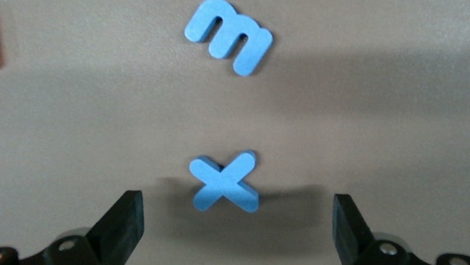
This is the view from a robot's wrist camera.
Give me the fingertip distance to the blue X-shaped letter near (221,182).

2.0 centimetres

